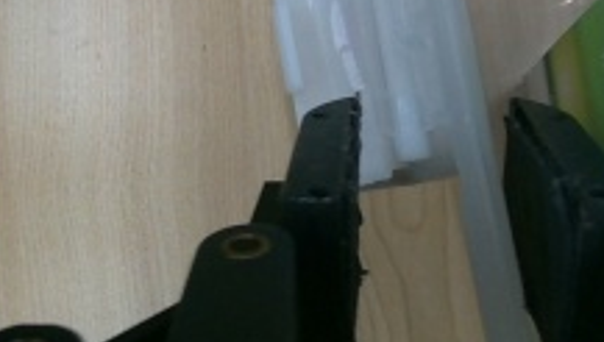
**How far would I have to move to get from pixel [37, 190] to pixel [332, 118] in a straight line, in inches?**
Just about 5.4 in.

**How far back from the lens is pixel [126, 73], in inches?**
Estimated at 7.7 in.

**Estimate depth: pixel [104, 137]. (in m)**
Maybe 0.197 m.

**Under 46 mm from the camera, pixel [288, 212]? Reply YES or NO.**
NO

